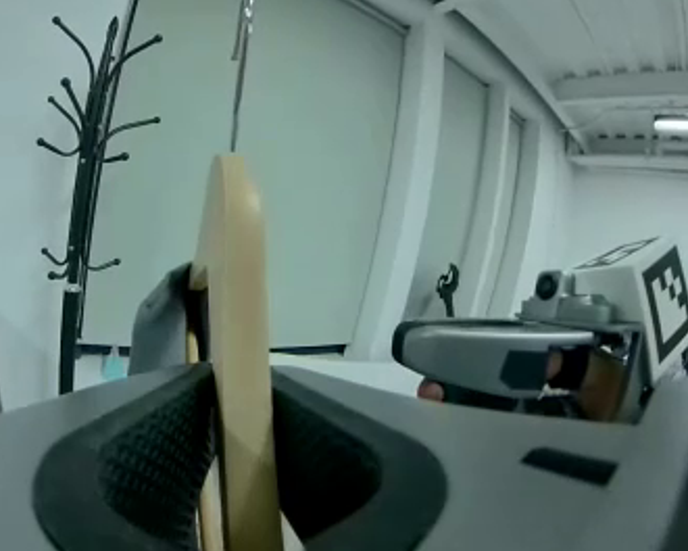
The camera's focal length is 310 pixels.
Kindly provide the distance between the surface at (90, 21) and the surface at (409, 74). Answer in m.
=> About 1.73 metres.
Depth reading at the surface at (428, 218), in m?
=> About 2.21 metres.
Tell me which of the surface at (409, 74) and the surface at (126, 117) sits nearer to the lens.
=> The surface at (126, 117).
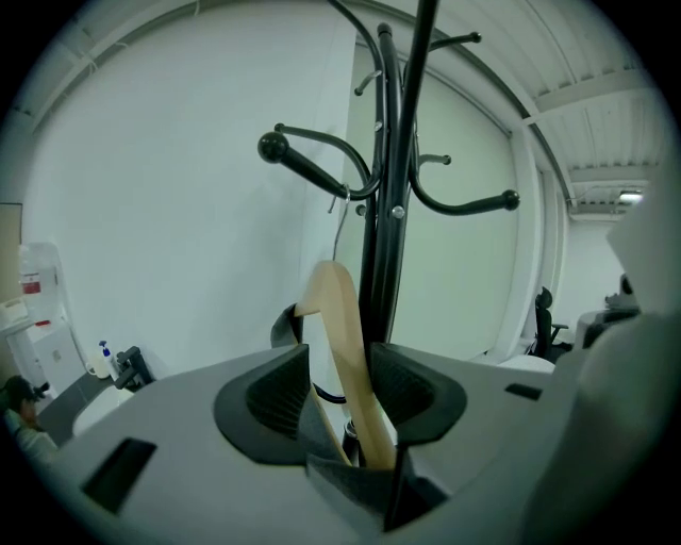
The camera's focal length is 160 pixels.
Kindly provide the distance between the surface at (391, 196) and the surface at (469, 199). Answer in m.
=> About 0.91 metres.
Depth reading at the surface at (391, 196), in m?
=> About 0.14 metres.
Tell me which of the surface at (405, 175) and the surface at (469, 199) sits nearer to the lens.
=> The surface at (405, 175).
